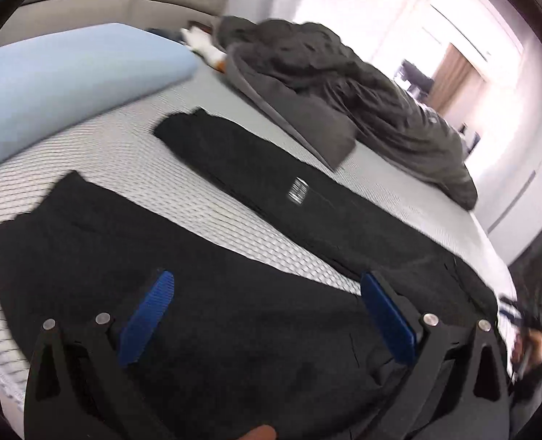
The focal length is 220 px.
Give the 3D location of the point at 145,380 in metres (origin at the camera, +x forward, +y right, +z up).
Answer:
(0.123, -0.098, -0.128)

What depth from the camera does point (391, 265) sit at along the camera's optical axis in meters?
0.391

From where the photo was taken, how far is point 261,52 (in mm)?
758

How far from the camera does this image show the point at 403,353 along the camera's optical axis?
6.1cm

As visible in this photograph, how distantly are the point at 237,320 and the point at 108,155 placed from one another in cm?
29.0

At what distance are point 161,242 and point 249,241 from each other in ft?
0.369

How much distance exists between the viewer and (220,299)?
200mm

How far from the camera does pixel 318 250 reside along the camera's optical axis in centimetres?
33.3

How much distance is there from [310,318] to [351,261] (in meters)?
0.147

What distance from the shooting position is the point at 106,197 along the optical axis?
21.1cm

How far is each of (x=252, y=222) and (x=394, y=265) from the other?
0.298 meters

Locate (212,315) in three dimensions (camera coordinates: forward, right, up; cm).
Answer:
(18.6, -5.3, -8.7)

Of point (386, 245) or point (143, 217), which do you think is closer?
point (143, 217)

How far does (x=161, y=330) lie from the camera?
0.157 meters

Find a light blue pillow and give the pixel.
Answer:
(55, 87)

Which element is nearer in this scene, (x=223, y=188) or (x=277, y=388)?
(x=277, y=388)

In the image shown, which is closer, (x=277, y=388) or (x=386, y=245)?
(x=277, y=388)

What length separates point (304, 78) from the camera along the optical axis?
2.497ft

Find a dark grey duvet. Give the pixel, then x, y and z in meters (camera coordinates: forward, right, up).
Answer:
[345,95], at (0.761, 0.298, 0.493)
